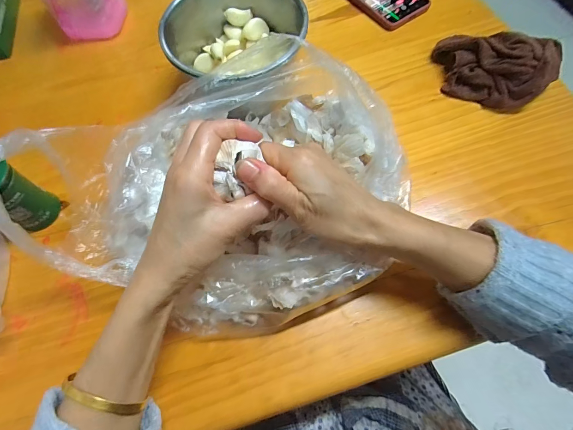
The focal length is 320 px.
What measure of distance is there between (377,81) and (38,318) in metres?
0.468

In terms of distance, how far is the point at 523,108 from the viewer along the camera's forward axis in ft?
1.304

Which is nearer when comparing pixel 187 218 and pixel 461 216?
pixel 187 218

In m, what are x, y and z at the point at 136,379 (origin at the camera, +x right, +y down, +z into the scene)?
(-0.109, 0.118, 0.227)

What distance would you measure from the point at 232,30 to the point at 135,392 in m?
0.398

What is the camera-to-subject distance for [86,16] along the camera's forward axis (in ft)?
1.347

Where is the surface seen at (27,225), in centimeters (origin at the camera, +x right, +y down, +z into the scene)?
(-27.3, 1.0, 31.3)

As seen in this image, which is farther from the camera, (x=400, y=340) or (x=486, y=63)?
(x=486, y=63)

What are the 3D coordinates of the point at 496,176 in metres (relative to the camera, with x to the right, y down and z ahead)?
(0.223, -0.043, 0.375)

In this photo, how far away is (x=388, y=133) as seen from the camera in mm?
282

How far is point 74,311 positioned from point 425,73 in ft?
1.593

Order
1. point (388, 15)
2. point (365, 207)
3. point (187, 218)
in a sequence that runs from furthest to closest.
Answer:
1. point (388, 15)
2. point (365, 207)
3. point (187, 218)

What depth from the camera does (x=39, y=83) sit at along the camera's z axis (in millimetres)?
416

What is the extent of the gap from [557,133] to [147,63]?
506 millimetres

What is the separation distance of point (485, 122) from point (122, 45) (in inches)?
19.55

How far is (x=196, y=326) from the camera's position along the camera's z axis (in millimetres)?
285

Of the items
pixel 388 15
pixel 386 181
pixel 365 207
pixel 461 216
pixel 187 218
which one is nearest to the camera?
pixel 187 218

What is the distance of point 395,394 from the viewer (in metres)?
0.486

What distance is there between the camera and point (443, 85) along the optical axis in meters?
0.413

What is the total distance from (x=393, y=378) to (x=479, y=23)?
0.504 metres

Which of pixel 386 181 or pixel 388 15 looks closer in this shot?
pixel 386 181

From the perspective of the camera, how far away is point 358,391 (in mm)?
494

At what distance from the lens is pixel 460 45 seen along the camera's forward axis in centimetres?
40.6
